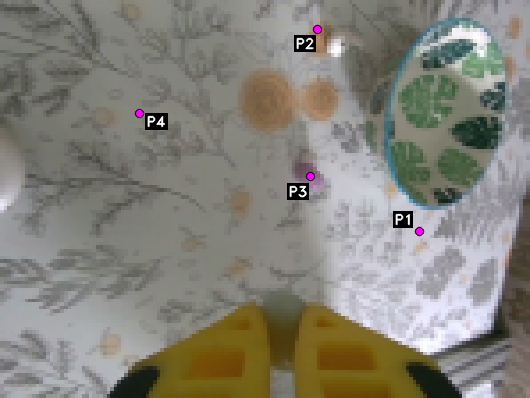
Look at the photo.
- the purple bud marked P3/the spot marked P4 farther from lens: purple bud marked P3
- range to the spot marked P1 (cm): 32.4
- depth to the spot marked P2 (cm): 22.6
